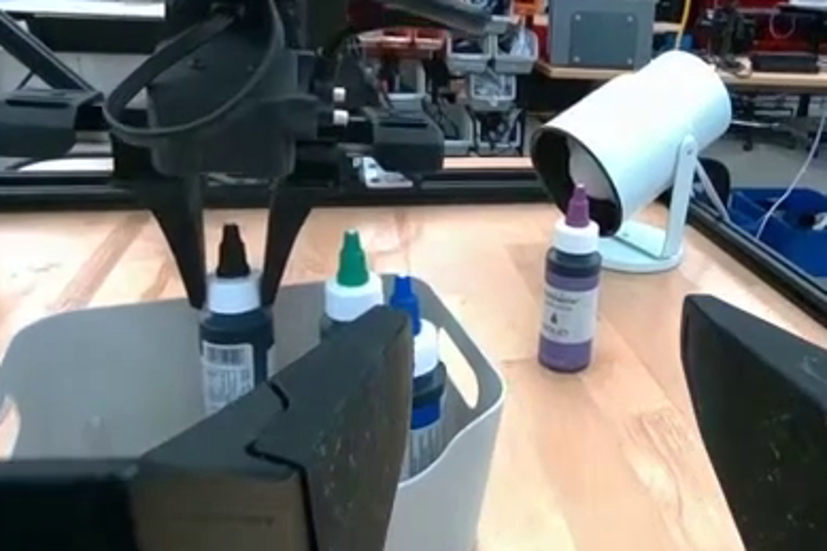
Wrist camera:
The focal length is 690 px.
The purple-capped bottle — how wide is it in reality?
about 1.3 in
Measure the purple-capped bottle for me, longest side.
about 4.8 in
closer one? the white cylinder / the bin
the bin
